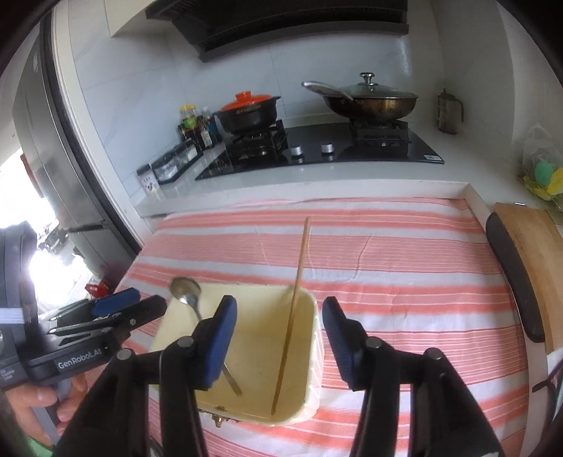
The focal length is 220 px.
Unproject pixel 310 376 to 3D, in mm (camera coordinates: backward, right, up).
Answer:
(-139, 24, -100)

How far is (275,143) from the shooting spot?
684mm

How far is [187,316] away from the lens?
22.1 cm

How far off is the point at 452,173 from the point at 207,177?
710 mm

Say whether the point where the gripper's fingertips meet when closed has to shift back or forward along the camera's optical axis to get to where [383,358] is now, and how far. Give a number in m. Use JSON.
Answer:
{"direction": "back", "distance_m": 0.062}

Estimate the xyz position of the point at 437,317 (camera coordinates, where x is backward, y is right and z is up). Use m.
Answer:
(-0.236, 0.230, -0.108)

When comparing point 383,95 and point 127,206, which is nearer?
point 383,95

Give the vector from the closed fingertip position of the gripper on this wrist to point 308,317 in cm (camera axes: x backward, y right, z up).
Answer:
(-6.3, 2.7, -3.3)

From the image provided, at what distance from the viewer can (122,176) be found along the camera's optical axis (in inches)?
23.45

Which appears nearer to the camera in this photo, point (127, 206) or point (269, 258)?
point (269, 258)

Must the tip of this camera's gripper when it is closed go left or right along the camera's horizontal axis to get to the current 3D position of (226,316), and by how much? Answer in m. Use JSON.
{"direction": "left", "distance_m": 0.027}

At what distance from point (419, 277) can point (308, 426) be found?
0.275 m

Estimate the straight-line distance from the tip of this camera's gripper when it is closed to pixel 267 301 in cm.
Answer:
9.3

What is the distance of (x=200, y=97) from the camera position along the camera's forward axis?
2.820ft

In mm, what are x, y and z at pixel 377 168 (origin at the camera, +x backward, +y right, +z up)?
(-464, 241, 183)

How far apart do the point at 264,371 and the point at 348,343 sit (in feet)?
0.732

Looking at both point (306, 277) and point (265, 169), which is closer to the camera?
point (306, 277)

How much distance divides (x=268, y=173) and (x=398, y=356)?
0.548 meters

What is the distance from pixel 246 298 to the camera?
0.225 meters

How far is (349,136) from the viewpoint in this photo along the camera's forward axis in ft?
2.130

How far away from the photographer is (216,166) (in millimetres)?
688

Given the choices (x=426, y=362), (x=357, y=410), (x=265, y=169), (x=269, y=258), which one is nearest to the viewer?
(x=426, y=362)

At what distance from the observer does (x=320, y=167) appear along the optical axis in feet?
1.695

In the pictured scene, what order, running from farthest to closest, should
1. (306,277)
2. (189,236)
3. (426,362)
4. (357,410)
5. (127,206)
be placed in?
(127,206) > (189,236) > (306,277) > (357,410) > (426,362)

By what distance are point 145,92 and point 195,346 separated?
1005 mm

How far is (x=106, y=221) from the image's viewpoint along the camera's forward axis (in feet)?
2.179

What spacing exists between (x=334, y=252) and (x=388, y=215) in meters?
0.157
